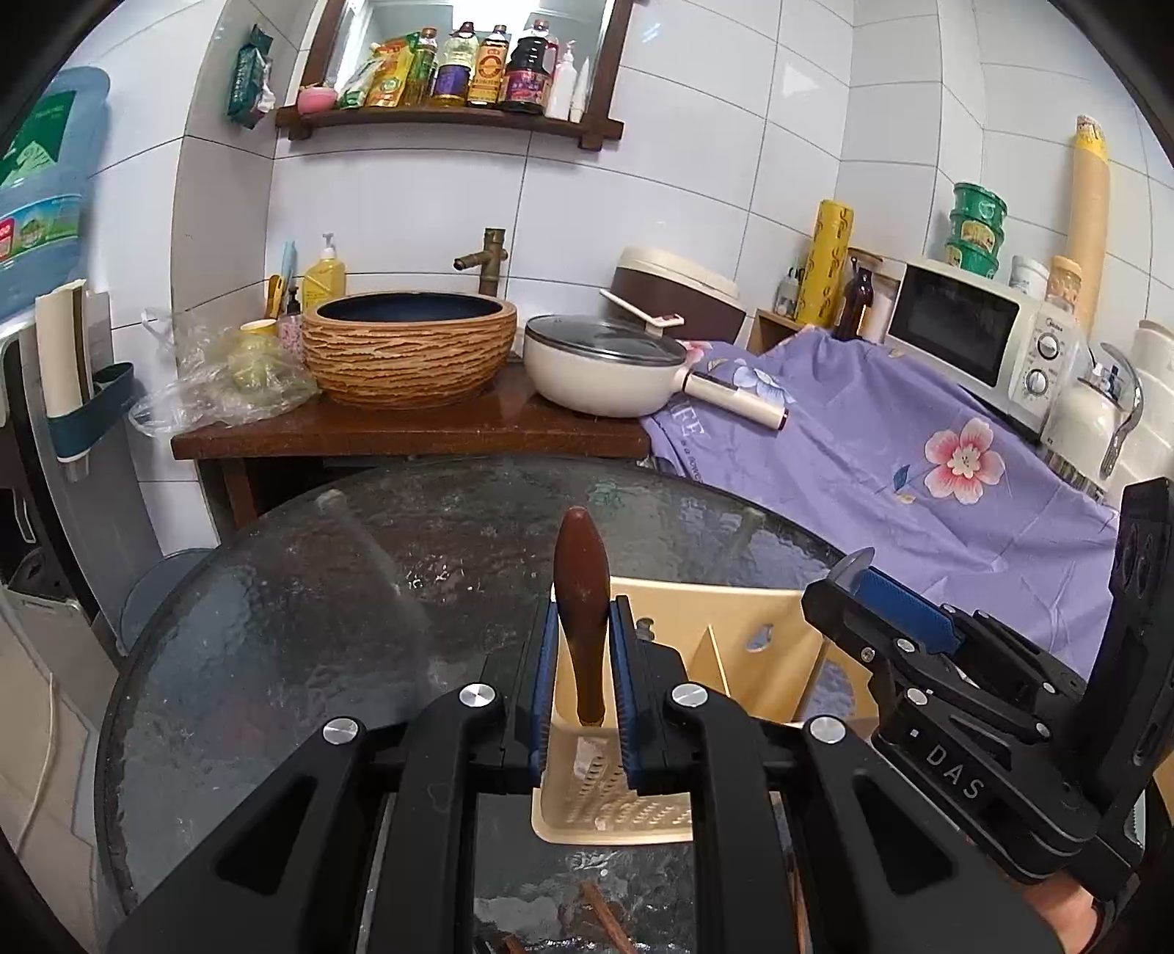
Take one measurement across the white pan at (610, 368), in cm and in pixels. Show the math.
Physical size ≈ 35.7 cm
Opposite edges: (523, 355), (738, 389)
Size in pixels = √((738 - 523)² + (389 - 355)²) = 218 px
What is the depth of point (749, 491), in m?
0.70
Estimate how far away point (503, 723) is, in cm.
7.3
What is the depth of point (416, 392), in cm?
63.3
